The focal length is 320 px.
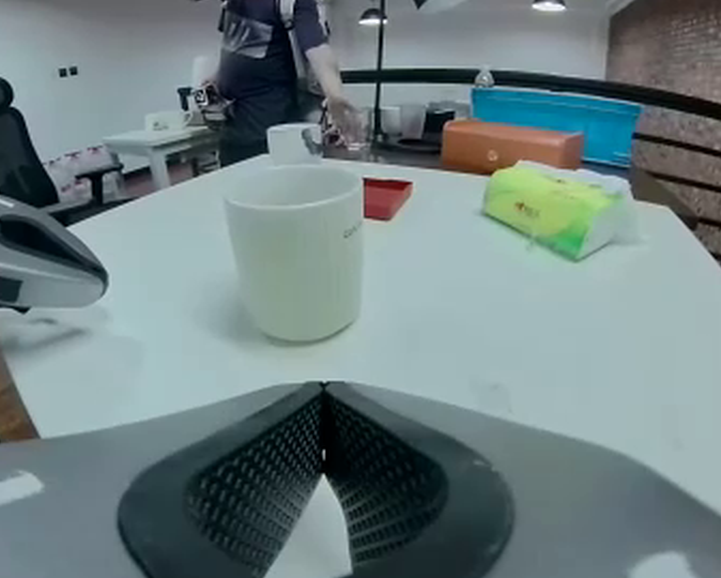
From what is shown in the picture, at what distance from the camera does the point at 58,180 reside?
88.73 inches

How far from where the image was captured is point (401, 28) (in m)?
4.522

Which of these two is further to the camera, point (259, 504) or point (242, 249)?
point (242, 249)

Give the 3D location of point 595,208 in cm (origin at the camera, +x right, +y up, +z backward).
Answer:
(22.6, 6.7, -27.0)

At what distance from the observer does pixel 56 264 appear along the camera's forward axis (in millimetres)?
165

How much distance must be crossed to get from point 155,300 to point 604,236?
1.432 feet

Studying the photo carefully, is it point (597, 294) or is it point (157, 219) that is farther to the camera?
point (157, 219)

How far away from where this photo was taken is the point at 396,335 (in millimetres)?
222

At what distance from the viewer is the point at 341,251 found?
0.184m

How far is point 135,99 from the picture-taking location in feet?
9.056

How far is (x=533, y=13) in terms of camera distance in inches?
151.08

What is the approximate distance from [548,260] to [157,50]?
14.832 feet

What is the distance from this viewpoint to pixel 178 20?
2779 millimetres

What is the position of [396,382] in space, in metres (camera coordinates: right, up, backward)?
(0.021, -0.055, -0.191)

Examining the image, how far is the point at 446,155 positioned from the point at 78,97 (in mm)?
3811

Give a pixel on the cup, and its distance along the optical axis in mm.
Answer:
[294, 249], 170 mm

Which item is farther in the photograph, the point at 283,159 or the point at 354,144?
the point at 354,144

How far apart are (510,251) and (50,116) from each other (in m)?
3.932
